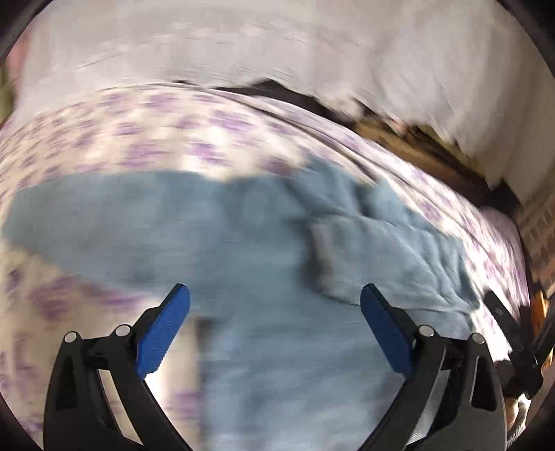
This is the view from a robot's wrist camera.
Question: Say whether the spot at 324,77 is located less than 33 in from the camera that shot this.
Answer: yes

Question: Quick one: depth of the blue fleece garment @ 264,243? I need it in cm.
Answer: 18.0 cm

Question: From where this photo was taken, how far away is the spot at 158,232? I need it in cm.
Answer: 15.6 cm

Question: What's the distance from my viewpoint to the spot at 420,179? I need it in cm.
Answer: 34.4 cm

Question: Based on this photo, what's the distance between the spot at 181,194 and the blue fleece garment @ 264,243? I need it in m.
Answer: 0.090 m

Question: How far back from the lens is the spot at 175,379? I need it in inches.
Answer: 4.3 in

